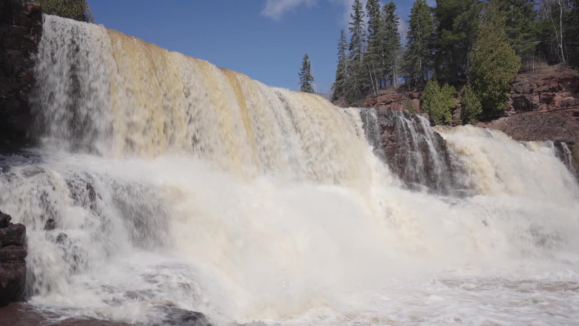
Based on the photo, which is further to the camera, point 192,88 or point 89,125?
point 192,88

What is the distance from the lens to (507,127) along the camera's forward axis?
79.5ft

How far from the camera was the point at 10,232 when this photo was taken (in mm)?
4305

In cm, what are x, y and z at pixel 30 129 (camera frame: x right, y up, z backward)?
(-541, 69, -812)

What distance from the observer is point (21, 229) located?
444 cm

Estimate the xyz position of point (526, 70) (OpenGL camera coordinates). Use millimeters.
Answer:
(18891, 7365, -30984)

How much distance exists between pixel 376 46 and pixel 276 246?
1593 inches

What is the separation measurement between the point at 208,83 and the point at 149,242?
565 centimetres

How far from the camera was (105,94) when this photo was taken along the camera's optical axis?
9.08 metres

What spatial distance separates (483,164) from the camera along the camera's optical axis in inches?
633

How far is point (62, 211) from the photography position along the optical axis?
5.45 meters

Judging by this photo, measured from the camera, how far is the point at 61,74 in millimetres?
8594

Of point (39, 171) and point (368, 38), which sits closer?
point (39, 171)

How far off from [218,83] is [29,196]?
6.63m

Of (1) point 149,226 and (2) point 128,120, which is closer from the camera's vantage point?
(1) point 149,226

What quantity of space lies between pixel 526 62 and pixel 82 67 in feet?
117

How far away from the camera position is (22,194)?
5293 millimetres

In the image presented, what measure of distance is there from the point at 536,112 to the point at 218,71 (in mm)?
21357

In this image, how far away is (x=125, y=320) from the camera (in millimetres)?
3967

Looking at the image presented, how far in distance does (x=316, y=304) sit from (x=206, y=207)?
120 inches

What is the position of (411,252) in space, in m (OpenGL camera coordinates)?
(3.45, -2.53, -11.02)

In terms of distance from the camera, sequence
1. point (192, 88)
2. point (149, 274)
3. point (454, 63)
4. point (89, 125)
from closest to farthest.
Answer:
point (149, 274), point (89, 125), point (192, 88), point (454, 63)

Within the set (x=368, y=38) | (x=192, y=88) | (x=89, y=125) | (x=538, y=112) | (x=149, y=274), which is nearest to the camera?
(x=149, y=274)
